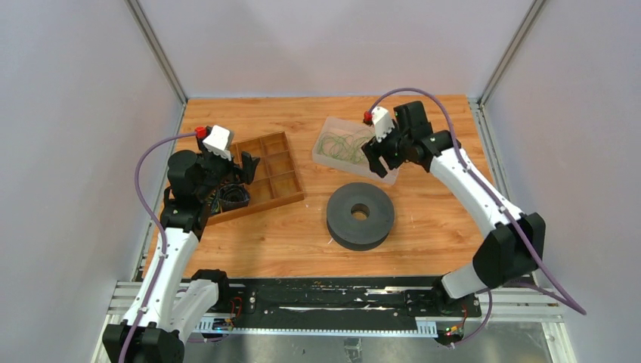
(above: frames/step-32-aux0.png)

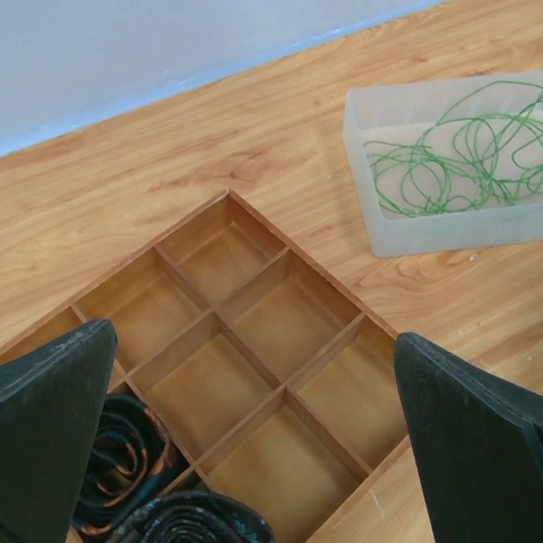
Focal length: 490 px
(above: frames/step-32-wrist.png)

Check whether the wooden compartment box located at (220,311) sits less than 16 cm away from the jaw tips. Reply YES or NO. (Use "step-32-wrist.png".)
NO

